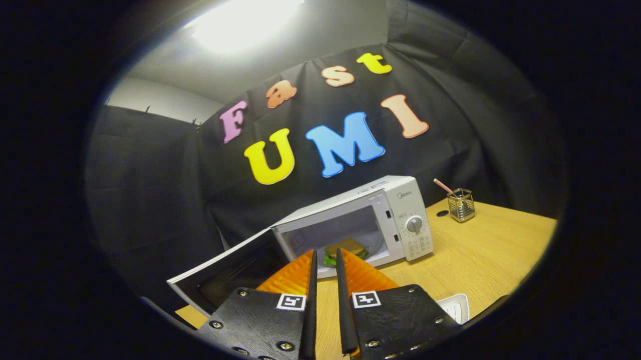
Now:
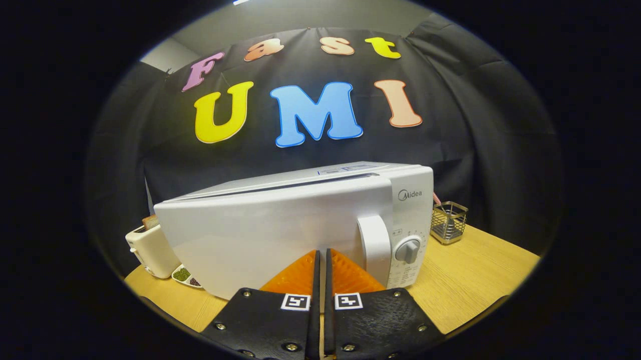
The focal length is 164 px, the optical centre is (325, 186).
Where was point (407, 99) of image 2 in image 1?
[411, 110]
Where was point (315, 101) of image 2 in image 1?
[342, 135]
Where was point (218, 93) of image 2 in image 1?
[262, 142]
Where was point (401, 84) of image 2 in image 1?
[402, 97]
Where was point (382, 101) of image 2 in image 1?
[392, 118]
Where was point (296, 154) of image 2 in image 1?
[340, 180]
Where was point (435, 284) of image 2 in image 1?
[453, 249]
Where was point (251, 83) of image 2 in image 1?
[287, 129]
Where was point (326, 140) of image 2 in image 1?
[360, 164]
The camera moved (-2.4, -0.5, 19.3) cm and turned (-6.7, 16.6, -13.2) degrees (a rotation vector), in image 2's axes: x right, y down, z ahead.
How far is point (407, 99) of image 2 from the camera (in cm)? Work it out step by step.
Match in image 1: (411, 110)
Lens distortion: too large to triangulate
Estimated depth ≈ 57.1 cm
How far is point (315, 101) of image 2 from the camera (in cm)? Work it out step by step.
Match in image 1: (342, 135)
Lens distortion: too large to triangulate
Estimated depth ≈ 57.0 cm
